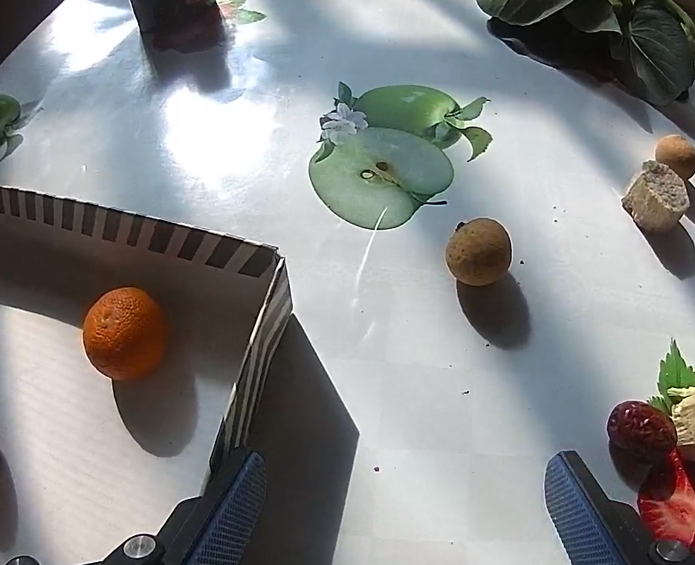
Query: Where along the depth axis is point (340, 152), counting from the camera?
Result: Maybe 19.7 centimetres.
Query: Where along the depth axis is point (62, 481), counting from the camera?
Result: Maybe 13.3 centimetres.
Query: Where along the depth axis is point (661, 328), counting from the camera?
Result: Maybe 15.5 centimetres.
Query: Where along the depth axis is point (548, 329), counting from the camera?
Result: Maybe 15.7 centimetres.
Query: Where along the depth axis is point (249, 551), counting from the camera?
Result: Maybe 12.6 centimetres.
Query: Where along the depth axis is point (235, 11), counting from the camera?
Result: Maybe 26.4 centimetres.
